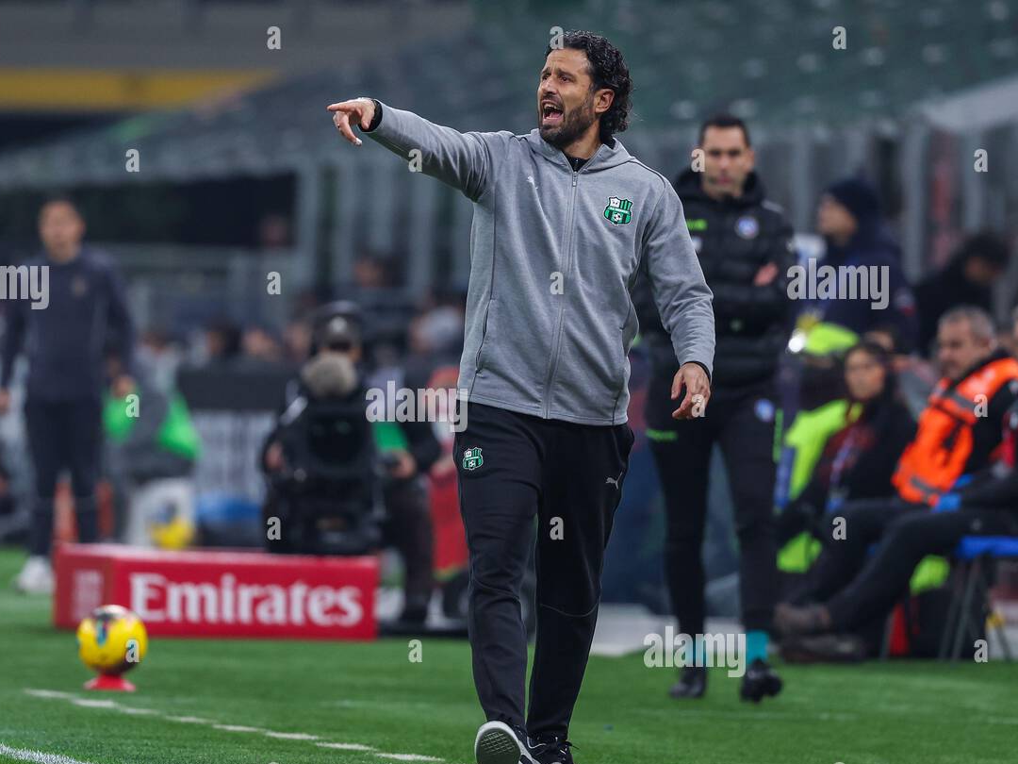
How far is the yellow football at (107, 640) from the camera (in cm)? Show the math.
Opposite edges: (76, 639), (148, 639)
Real span ≈ 28.8 cm
Span in pixels = 148 - 76 = 72 px
Focal length ≈ 2480 px
Depth = focal length × real span / span in pixels = 2480 × 28.8 / 72 = 992.0 cm
